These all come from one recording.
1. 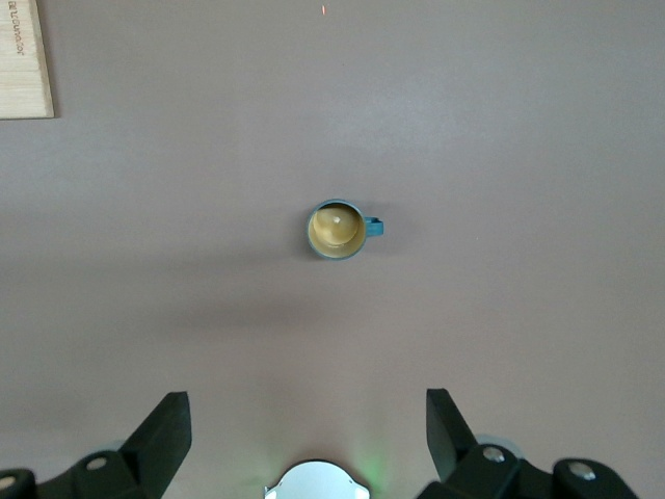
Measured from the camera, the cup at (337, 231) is 63.2cm away.
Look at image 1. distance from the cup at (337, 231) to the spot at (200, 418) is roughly 41.3cm
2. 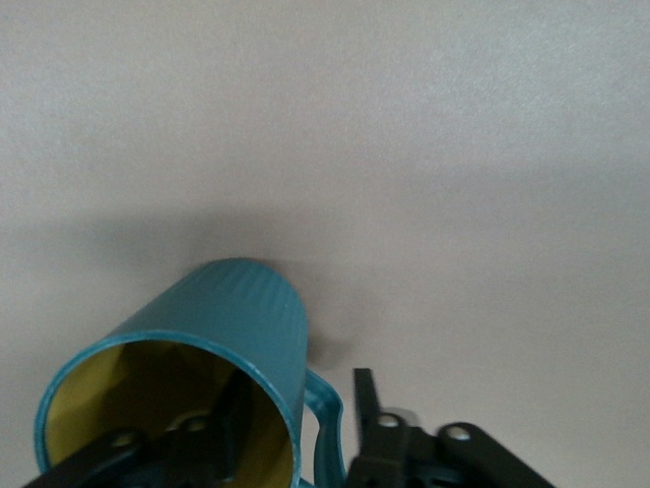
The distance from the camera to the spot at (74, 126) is 18.4cm.
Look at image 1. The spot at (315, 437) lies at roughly 71.1cm from the camera.
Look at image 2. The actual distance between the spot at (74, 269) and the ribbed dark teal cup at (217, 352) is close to 13.1cm.
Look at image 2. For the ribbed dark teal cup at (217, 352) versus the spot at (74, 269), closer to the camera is the ribbed dark teal cup at (217, 352).
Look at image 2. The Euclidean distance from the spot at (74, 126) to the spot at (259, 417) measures 15.8cm.
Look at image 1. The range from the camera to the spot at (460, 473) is 10.0cm.
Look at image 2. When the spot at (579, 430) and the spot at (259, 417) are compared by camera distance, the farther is the spot at (579, 430).
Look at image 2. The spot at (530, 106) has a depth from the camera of 18.4cm.
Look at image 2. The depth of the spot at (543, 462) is 22.4cm.
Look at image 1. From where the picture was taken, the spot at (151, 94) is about 60.1cm away.
